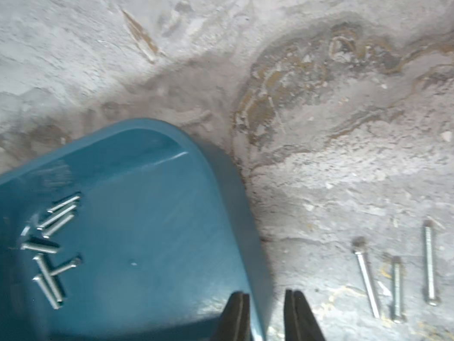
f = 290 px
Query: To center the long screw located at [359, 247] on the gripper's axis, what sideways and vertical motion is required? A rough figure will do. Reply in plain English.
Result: Move the gripper 6cm right and 6cm down.
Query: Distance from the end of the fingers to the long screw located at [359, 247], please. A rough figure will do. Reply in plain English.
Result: Looks like 11cm.
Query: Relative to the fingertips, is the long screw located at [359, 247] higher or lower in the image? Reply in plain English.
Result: The long screw located at [359, 247] is higher in the image.
